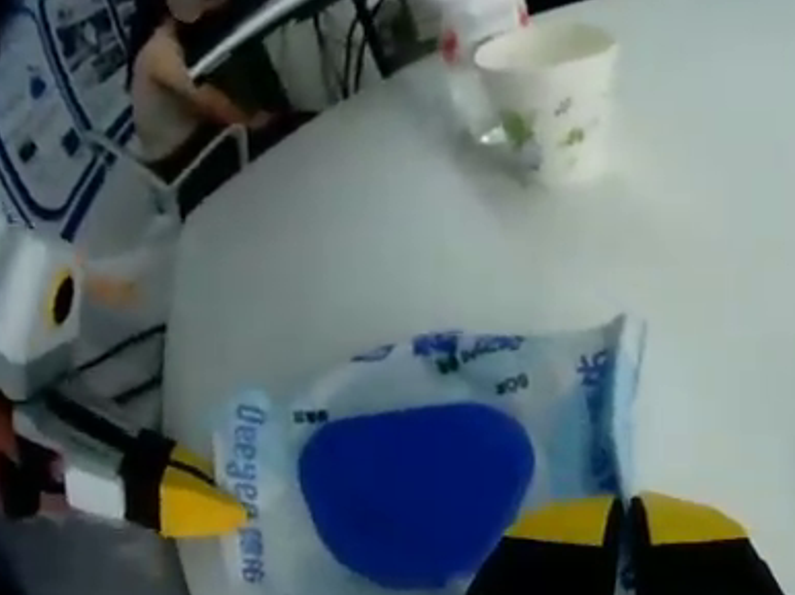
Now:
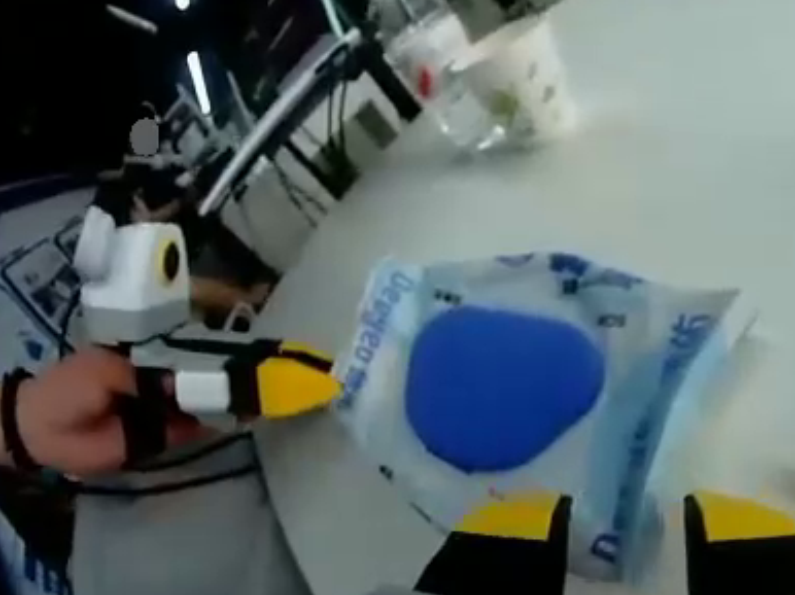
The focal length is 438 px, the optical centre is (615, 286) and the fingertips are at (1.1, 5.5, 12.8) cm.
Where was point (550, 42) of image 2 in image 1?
[608, 74]
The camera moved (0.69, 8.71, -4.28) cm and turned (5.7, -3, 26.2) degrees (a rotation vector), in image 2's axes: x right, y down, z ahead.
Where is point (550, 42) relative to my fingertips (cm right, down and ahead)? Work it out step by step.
Same point in image 1: (608, 74)
Lens distortion: too large to triangulate
Estimated depth ≈ 25.7 cm
Right of the camera ≈ -4.3 cm
Down from the camera ≈ -16.3 cm
From the fingertips = (right, down, depth) - fingertips = (-4.3, -16.3, 25.7) - (1.1, 5.5, 12.8) = (-5.4, -21.8, 12.9) cm
Between the fingers? no
